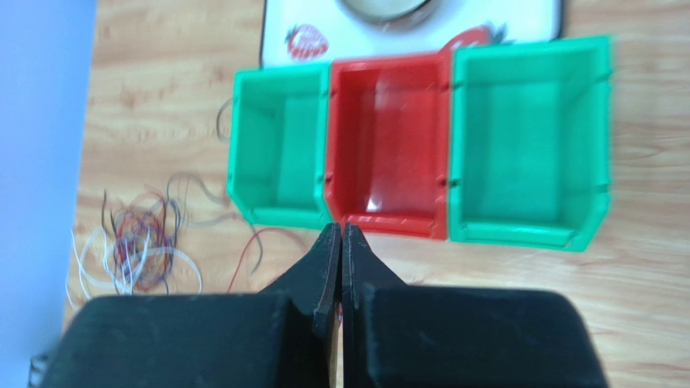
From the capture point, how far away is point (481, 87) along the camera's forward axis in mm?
376

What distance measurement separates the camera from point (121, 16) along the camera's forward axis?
591mm

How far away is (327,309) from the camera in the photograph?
6.8 centimetres

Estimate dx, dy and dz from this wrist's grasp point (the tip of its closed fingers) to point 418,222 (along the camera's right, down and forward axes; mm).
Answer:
(80, 13, 205)

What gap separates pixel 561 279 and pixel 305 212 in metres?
0.27

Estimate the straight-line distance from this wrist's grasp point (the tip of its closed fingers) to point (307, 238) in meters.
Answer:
0.30

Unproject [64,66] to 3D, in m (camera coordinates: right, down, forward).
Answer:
(-0.496, -0.228, 0.617)

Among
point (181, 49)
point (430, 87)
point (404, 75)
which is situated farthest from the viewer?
point (181, 49)

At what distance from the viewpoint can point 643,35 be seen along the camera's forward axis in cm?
33.2

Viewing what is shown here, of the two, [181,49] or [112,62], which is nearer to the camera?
[181,49]

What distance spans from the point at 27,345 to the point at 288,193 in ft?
1.87

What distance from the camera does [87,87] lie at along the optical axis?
64.7 cm

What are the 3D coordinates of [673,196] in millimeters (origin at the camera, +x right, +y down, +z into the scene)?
(307, 3, 317)

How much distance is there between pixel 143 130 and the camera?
55.8 cm

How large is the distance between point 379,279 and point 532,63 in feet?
1.03

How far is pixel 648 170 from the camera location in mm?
325

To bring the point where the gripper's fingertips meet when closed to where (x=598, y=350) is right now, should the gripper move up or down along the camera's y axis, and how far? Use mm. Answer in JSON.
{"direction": "down", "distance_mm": 134}

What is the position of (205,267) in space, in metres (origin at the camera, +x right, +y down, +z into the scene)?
(-0.195, 0.108, 0.498)

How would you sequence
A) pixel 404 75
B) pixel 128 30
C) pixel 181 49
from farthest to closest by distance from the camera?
pixel 128 30, pixel 181 49, pixel 404 75

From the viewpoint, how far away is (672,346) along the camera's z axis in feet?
1.02

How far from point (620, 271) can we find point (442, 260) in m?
0.17

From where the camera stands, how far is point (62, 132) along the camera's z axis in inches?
24.29

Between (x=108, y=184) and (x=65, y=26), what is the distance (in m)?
0.30

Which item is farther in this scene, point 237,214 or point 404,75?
point 237,214

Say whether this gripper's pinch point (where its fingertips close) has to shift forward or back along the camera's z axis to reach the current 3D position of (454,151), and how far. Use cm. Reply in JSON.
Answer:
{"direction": "forward", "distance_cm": 16.2}

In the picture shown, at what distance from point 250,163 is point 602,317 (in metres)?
0.40

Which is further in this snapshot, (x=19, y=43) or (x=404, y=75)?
(x=19, y=43)
